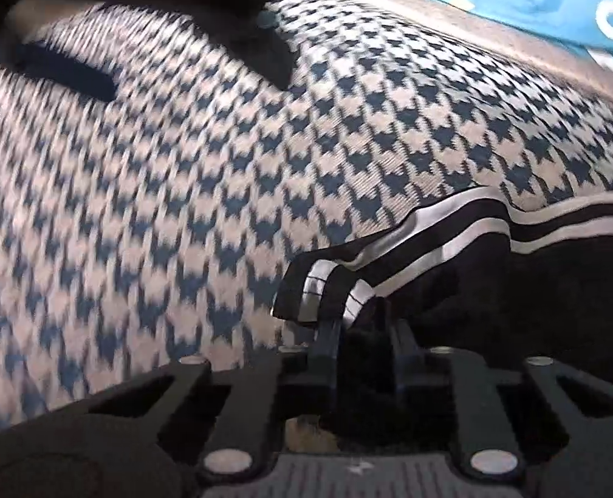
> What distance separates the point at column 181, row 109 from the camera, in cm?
About 26.3cm
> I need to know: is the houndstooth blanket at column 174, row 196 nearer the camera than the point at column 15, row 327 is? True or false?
False
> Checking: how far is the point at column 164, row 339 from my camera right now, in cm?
About 16.0cm
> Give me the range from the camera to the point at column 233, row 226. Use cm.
About 19.9cm
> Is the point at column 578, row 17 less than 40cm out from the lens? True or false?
True
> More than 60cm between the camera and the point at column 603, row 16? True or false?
False
